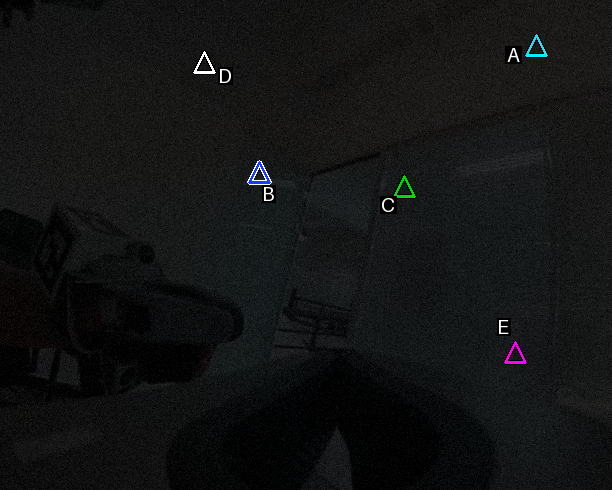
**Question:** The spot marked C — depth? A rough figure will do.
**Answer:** 1.55 metres

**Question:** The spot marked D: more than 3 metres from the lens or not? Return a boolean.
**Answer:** False

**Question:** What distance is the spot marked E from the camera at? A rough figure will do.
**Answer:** 0.86 metres

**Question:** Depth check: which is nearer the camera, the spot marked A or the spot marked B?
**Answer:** The spot marked A

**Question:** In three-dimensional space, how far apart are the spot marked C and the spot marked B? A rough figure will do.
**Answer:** 1.11 metres

